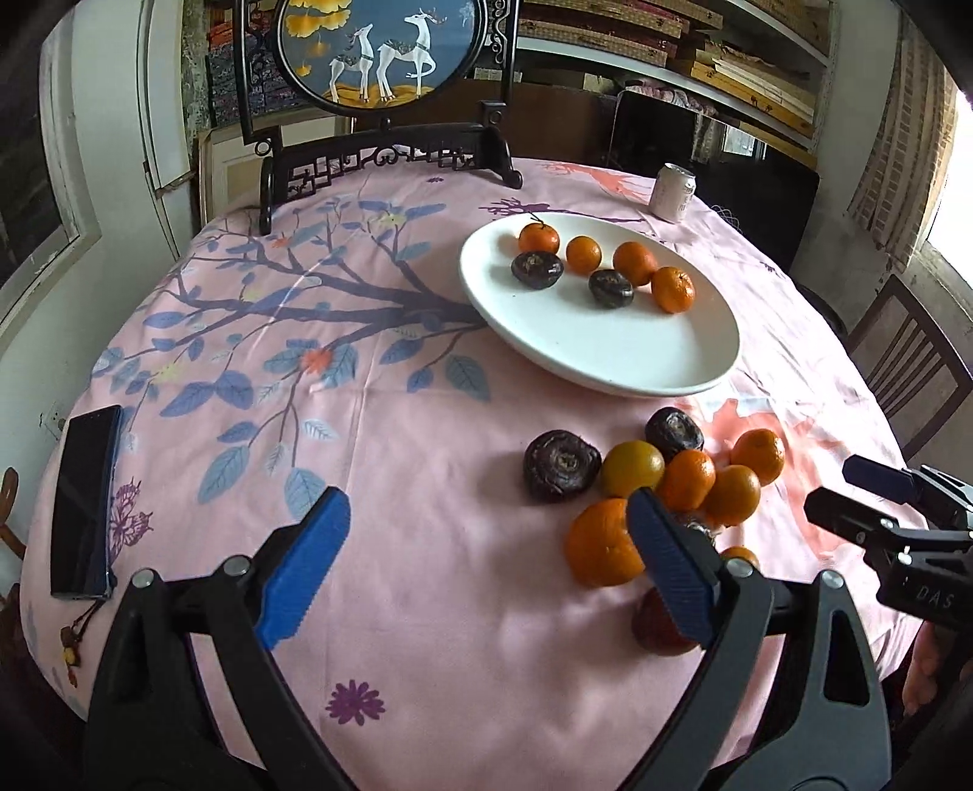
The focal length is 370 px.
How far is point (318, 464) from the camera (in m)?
0.20
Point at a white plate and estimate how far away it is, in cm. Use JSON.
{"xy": [637, 350], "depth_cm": 27.7}
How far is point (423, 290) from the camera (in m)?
0.31
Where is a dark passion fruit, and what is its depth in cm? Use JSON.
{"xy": [539, 270], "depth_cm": 30.4}
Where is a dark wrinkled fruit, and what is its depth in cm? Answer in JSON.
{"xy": [562, 465], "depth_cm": 19.3}
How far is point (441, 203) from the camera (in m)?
0.44
